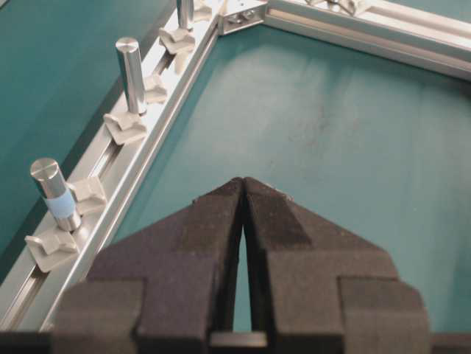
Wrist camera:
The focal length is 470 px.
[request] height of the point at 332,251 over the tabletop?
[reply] Approx. 190 millimeters.
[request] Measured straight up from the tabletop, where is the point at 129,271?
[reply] Approx. 190 millimeters.
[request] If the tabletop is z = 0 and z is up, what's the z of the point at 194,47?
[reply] Approx. 29 millimeters.
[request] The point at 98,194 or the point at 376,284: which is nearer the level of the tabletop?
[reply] The point at 98,194.
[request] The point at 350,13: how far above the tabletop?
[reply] Approx. 31 millimeters.
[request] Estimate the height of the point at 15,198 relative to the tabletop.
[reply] Approx. 0 millimeters.
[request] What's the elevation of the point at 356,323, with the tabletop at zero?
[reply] Approx. 198 millimeters.
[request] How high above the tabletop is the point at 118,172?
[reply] Approx. 26 millimeters.
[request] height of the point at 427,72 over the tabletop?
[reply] Approx. 0 millimeters.
